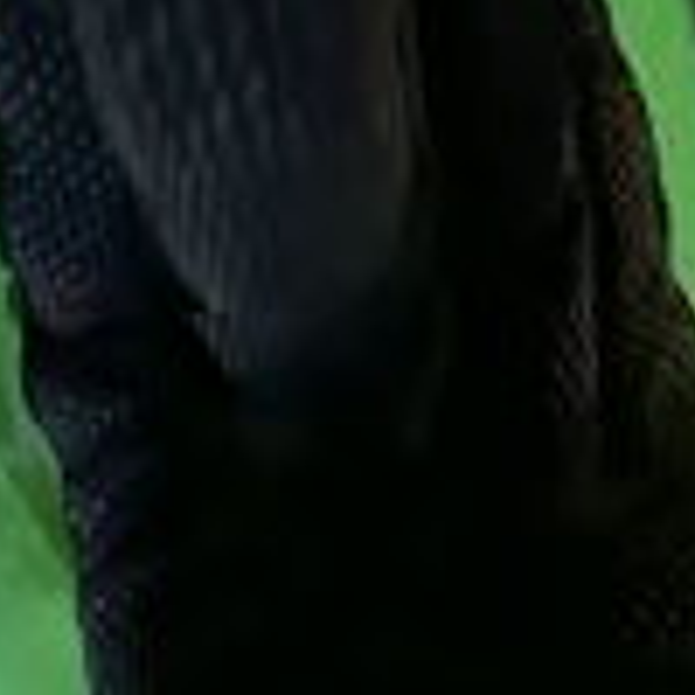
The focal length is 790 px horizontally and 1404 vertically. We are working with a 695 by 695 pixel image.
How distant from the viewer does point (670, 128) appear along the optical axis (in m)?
0.77

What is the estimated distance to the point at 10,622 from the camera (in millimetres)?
992

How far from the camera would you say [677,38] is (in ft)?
2.48

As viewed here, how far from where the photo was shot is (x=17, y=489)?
38.07 inches
